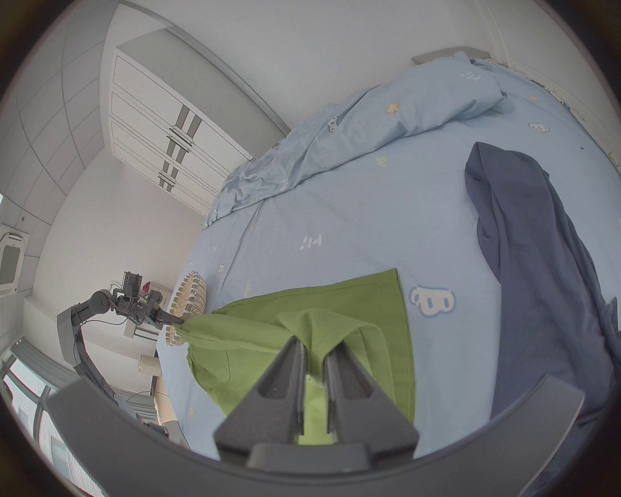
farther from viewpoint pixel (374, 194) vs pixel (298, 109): Pixel (298, 109).
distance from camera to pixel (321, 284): 27.0 centimeters.
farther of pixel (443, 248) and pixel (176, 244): Pixel (176, 244).
